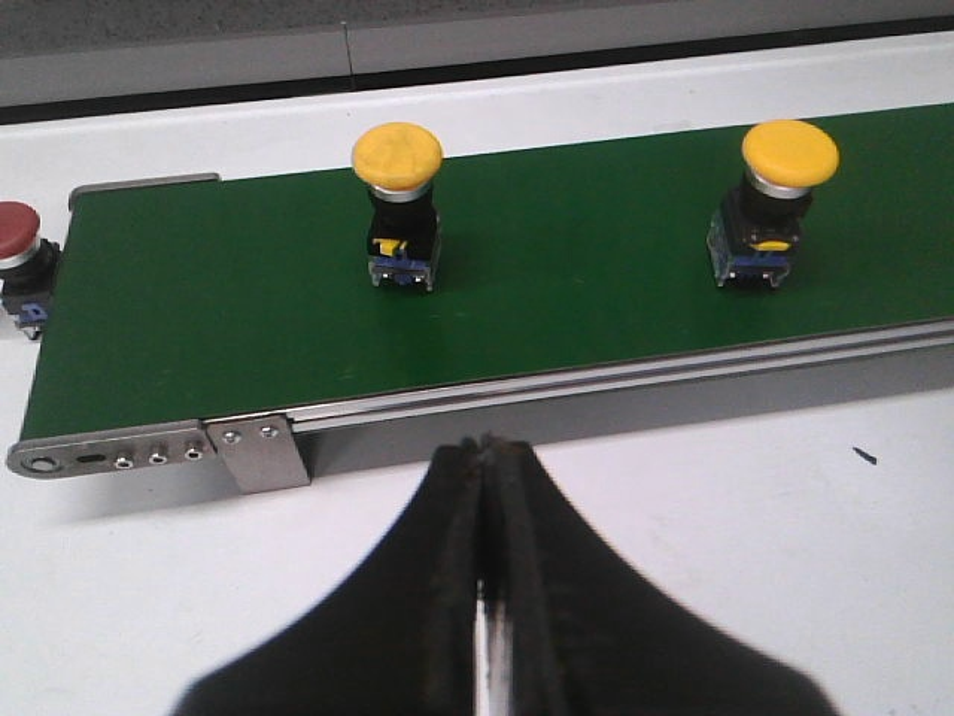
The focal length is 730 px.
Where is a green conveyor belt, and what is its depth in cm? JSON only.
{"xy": [213, 299], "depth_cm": 35.2}
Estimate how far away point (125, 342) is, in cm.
33.6
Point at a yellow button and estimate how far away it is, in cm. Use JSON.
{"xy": [398, 155], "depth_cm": 30.3}
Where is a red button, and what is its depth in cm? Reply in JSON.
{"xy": [18, 217], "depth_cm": 37.5}
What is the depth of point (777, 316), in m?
0.34
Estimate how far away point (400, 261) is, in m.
0.34
